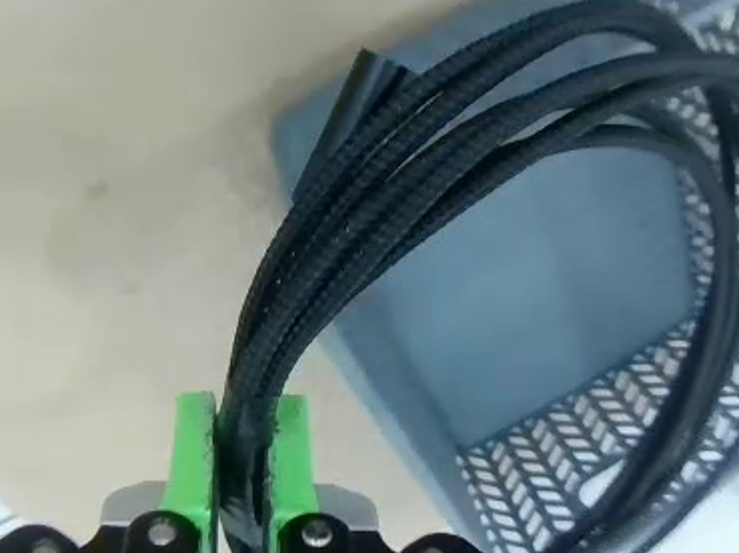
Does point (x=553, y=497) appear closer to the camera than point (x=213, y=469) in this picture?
no
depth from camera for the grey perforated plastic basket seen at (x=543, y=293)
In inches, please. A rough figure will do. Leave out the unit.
17
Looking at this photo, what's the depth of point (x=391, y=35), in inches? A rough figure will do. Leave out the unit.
13
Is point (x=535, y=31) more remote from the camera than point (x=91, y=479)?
no
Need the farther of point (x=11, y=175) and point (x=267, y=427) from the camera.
point (x=11, y=175)
